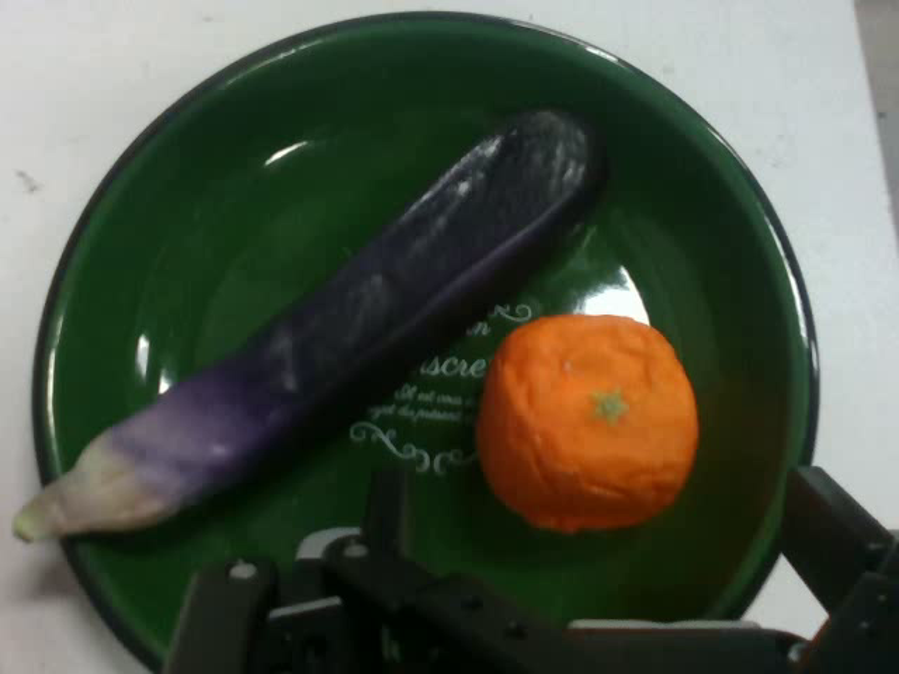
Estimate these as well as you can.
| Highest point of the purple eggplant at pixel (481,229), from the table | 46 millimetres |
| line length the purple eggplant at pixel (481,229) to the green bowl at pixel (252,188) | 83 millimetres |
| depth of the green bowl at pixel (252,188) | 282 millimetres |
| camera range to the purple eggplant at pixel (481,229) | 250 millimetres |
